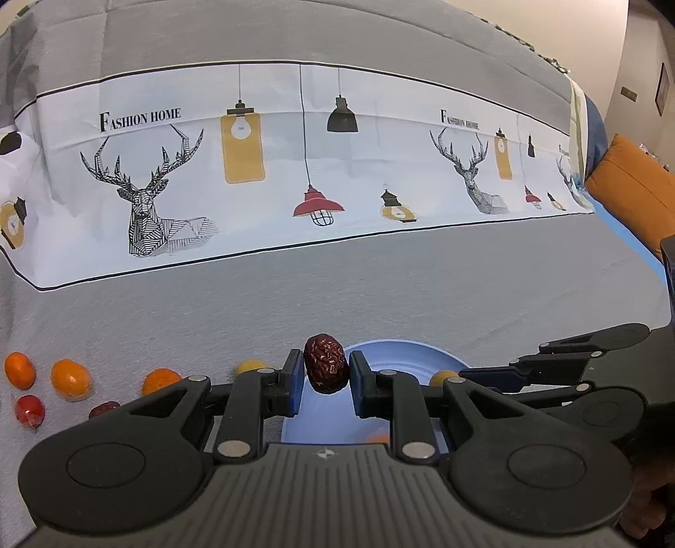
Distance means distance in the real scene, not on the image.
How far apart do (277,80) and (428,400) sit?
0.495 metres

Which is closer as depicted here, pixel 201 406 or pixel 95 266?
pixel 201 406

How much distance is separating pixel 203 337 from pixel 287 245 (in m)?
0.175

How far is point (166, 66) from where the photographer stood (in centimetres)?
33.8

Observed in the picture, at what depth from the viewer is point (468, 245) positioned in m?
0.489

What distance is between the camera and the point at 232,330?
300 mm

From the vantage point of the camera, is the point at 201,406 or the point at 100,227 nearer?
the point at 201,406

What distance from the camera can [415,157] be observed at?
21.70 inches

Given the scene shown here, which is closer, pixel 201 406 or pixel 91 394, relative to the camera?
pixel 201 406

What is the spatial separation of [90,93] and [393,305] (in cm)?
52.4

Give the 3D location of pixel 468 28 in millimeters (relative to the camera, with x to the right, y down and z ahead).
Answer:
(330, -600, 505)

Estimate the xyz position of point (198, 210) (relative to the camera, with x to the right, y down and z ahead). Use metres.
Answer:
(-0.185, -0.100, 0.409)

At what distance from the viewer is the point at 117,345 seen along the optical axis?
256 mm

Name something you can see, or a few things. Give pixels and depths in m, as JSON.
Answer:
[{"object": "wrinkled dark-red date", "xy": [327, 369], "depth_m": 0.145}]

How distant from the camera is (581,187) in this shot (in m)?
0.946

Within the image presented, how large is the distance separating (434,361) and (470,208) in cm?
41.6

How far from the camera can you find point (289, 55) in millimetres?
410

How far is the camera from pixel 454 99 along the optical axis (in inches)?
22.12
